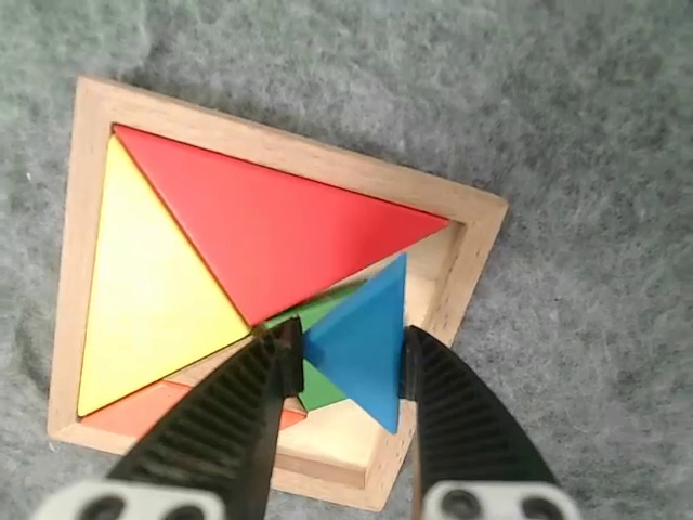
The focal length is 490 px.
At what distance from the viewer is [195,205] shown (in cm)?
14.8

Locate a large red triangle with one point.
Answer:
(271,228)

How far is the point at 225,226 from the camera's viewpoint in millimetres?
150

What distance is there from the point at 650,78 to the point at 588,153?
0.083ft

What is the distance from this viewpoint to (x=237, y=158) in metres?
0.143

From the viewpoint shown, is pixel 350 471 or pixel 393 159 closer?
pixel 393 159

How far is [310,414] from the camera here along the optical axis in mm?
179

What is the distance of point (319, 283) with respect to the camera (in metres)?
0.155

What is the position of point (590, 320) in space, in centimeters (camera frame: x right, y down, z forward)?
(8.3, 2.2, 16.4)

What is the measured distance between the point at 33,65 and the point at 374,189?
105 millimetres

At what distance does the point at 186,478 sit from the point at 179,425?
13 mm

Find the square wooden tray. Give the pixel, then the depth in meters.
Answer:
[284,142], 0.140 meters

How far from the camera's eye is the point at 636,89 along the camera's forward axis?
0.461 feet

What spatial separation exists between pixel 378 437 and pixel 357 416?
1.1cm

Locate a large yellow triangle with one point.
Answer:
[152,293]

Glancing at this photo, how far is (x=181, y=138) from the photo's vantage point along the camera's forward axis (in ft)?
0.463

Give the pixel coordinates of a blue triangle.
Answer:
(366,338)

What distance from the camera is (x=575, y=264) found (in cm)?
15.8

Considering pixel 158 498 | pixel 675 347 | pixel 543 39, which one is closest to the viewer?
pixel 158 498

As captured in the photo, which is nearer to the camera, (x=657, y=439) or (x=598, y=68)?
(x=598, y=68)

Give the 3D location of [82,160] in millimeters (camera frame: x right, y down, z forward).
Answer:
(-76, -27, 145)
